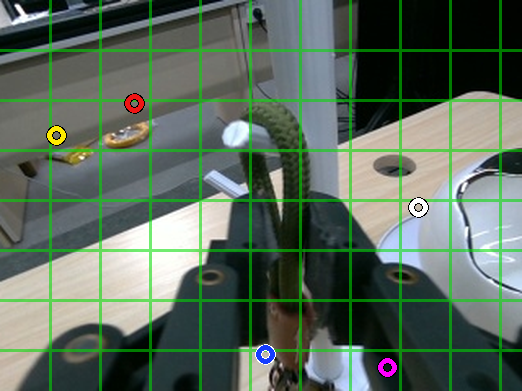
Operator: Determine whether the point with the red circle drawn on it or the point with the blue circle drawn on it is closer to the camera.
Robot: The point with the blue circle drawn on it is the nearer one.
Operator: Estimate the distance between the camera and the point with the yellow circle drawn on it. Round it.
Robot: 4 ft.
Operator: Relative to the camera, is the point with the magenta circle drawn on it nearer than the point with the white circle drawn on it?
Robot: Yep.
